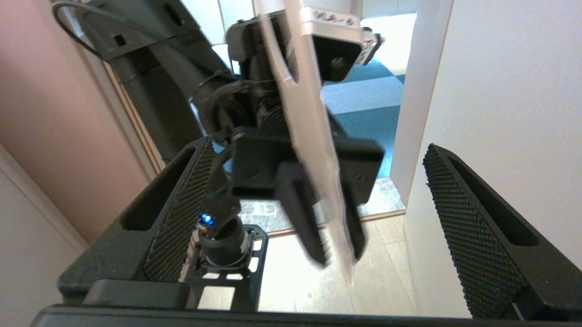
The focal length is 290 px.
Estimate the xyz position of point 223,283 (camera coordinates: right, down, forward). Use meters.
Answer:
(-0.131, 0.225, 0.555)

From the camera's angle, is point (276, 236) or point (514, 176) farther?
point (276, 236)

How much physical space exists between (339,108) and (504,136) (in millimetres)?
1634

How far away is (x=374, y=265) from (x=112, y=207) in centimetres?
93.6

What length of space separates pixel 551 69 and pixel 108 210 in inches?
42.55

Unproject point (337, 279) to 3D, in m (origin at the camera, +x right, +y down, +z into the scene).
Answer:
(0.164, 0.430, 1.098)

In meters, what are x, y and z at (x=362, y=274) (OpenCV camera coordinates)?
(0.259, 0.411, 1.104)

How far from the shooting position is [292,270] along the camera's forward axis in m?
1.15

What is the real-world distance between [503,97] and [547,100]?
0.11 metres

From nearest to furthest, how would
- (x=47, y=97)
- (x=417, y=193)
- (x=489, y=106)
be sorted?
(x=489, y=106) → (x=47, y=97) → (x=417, y=193)

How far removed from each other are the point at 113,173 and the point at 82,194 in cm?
12.0

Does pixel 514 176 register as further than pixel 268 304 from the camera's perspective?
No

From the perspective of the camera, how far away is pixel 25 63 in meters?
0.61

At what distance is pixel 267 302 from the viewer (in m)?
1.06

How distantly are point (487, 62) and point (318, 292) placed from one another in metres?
0.88

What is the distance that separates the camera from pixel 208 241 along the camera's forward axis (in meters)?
0.53

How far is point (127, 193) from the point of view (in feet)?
2.88

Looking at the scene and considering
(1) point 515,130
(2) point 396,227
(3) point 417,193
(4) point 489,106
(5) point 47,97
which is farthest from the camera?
(2) point 396,227

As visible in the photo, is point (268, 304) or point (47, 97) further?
point (268, 304)

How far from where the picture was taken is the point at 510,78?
0.47 m

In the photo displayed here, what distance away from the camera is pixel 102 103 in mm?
687

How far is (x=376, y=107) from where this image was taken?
6.607 feet

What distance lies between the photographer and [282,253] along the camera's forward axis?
1212 mm
